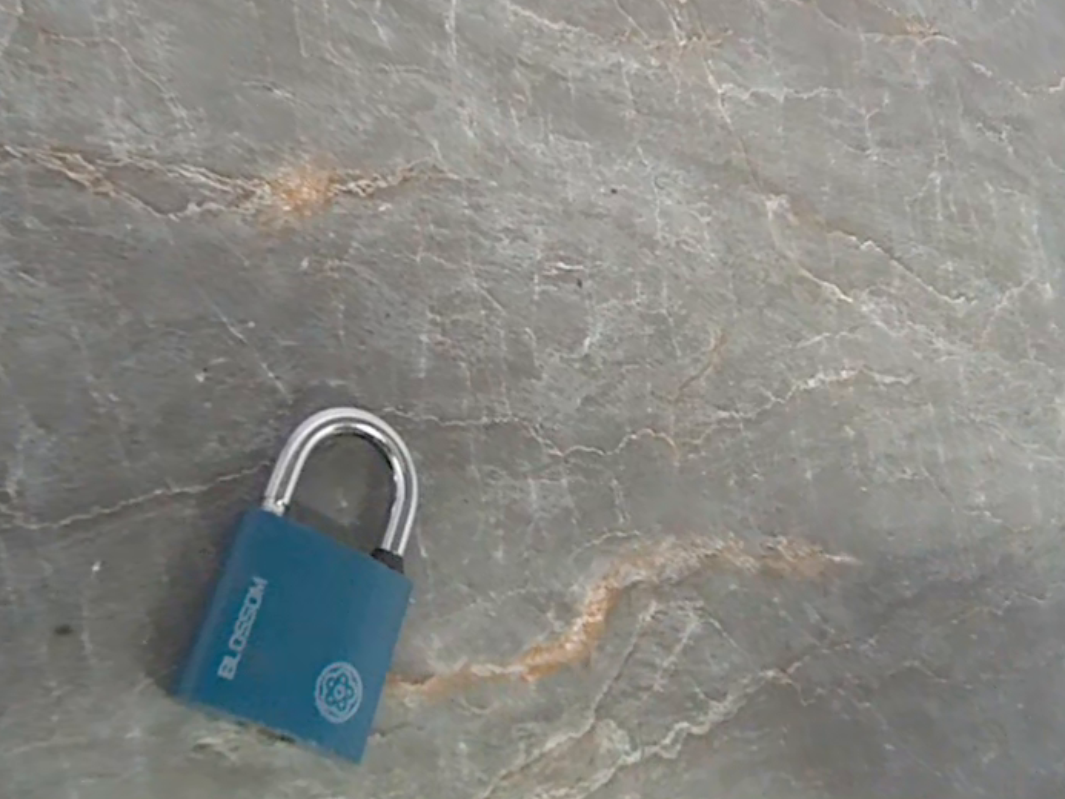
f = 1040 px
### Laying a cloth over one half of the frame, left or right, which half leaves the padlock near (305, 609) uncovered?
right

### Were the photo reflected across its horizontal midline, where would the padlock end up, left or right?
left

